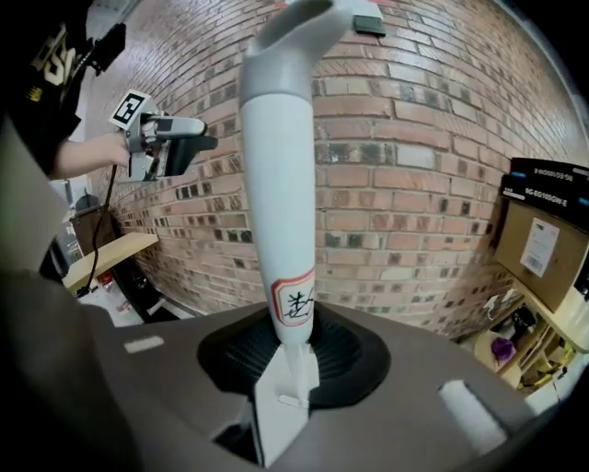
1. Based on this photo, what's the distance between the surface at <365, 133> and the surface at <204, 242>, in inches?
26.8 in
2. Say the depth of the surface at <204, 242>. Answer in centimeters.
53.5 cm
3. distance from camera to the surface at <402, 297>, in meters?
0.419 m
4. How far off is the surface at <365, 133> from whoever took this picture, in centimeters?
27.4 cm
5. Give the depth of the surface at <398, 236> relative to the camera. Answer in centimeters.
34.8 cm
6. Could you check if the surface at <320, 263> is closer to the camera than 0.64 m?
Yep
